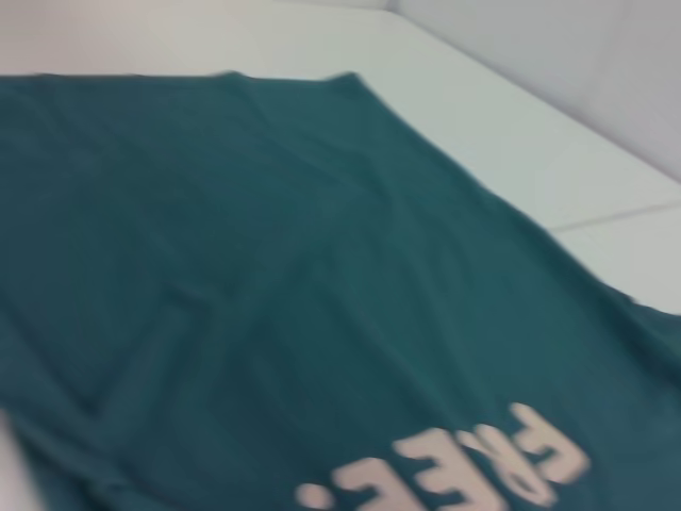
Of the spot at pixel (49, 365) and the spot at pixel (189, 152), which has the smaller depth? -> Of the spot at pixel (49, 365) and the spot at pixel (189, 152), the shallower in depth is the spot at pixel (49, 365).
Is it the case that the spot at pixel (545, 302) lies farther from the camera than the spot at pixel (28, 33)? (Y/N) -> N
What's nearer the camera in this picture, the spot at pixel (38, 356) or the spot at pixel (417, 27)? -> Checking the spot at pixel (38, 356) against the spot at pixel (417, 27), the one with less depth is the spot at pixel (38, 356).
How far from the camera would you say the spot at pixel (85, 412) is? -> In camera coordinates, the spot at pixel (85, 412) has a depth of 12.1 inches.
